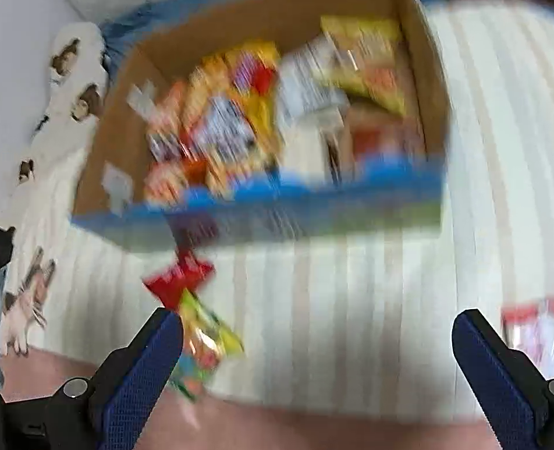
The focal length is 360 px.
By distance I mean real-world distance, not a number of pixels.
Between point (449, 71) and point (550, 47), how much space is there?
13.2 cm

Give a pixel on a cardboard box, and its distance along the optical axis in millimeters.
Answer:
[409,2], 263 millimeters

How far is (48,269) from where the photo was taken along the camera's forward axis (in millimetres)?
440

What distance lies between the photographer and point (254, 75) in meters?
0.372

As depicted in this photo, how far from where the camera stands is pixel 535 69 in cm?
27.3

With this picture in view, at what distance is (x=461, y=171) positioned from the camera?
28.1 cm

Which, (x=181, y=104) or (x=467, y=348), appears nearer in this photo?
(x=467, y=348)

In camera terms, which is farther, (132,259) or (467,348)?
(132,259)

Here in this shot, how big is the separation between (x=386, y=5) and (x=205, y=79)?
0.222 m

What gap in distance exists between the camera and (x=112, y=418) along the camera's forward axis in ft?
0.231

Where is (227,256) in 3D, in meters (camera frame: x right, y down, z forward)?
(-0.047, 0.030, 0.343)

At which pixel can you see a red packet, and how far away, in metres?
[177,280], 0.312 metres

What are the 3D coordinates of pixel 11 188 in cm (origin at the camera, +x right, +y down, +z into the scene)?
(-82.6, -9.9, 88.5)

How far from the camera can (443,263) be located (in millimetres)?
267

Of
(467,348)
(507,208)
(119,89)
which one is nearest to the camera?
(467,348)

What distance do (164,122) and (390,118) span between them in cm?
25.3

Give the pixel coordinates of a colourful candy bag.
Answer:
(203, 344)

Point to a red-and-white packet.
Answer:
(537, 330)

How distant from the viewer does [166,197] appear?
349 millimetres

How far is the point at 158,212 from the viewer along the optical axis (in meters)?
0.272

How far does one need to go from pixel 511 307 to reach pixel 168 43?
18.10 inches
